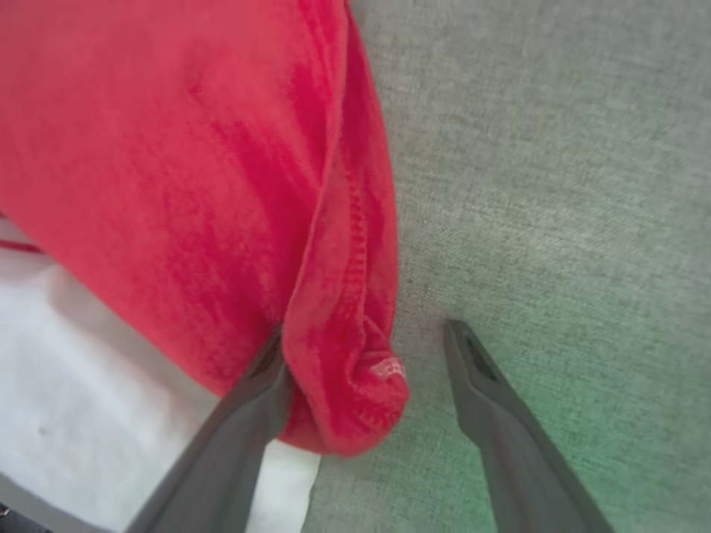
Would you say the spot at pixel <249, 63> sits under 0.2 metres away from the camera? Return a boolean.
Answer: true
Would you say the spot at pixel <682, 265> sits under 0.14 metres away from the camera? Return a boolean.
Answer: true
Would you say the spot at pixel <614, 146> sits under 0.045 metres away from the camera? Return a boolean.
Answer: false
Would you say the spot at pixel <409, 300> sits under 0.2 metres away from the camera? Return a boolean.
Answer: true
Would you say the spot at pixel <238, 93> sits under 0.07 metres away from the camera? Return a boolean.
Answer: false
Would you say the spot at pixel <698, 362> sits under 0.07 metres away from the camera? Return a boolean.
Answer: false
